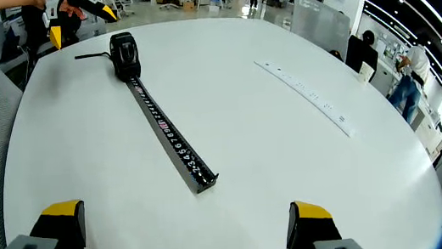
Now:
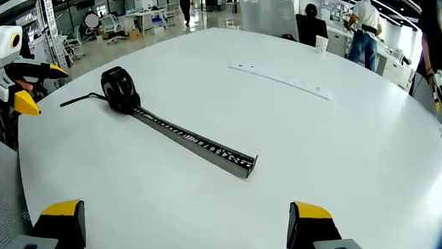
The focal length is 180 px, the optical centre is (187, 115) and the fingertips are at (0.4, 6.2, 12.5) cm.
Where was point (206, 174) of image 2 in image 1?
[163, 173]
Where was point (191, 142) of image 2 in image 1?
[161, 130]
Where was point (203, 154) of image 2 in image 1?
[166, 148]
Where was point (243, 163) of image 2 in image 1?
[200, 175]
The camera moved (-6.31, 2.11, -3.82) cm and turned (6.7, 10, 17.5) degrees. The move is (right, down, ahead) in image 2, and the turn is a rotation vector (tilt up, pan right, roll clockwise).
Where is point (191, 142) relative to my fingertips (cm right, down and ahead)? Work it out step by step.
In image 1: (161, 130)
Lens distortion: small
Corrected for the turn = (161, 130) rotated by (-6.7, -10, -17.5) degrees = (137, 165)
Shift in x = 137 − 191 = -54 px
Pixels from centre = 137 − 187 = -50 px
Depth = (focal length × move right − pixels from centre × move ahead) ÷ shift = (180 × (-6.31) − (-50) × (-3.82)) ÷ (-54) = (-1135.8 − 191) ÷ (-54) = -1326.8 ÷ (-54) = 24.6 cm
Right of the camera = (x − centre x) × depth ÷ focal length = (191 − 187) × 24.6 ÷ 180 = 0.5 cm
Down from the camera = (y − centre y) × depth ÷ focal length = (142 − 115) × 24.6 ÷ 180 = 3.7 cm
Offset = (right, down, depth) − fingertips = (0.5, 3.7, 24.6) − (0.4, 6.2, 12.5) = (0.1, -2.5, 12.1) cm
Between the fingers? no
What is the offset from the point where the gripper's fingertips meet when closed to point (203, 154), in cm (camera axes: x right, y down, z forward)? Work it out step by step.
In image 1: (166, 148)
Lens distortion: small
Corrected for the turn = (166, 148) rotated by (-6.7, -10, -17.5) degrees = (148, 182)
Shift in x = 148 − 203 = -55 px
Pixels from centre = 148 − 187 = -39 px
Depth = (focal length × move right − pixels from centre × move ahead) ÷ shift = (180 × (-6.31) − (-39) × (-3.82)) ÷ (-55) = (-1135.8 − 148.98) ÷ (-55) = -1284.78 ÷ (-55) = 23.4 cm
Right of the camera = (x − centre x) × depth ÷ focal length = (203 − 187) × 23.4 ÷ 180 = 2.1 cm
Down from the camera = (y − centre y) × depth ÷ focal length = (154 − 115) × 23.4 ÷ 180 = 5.1 cm
Offset = (right, down, depth) − fingertips = (2.1, 5.1, 23.4) − (0.4, 6.2, 12.5) = (1.7, -1.1, 10.9) cm
Between the fingers? no
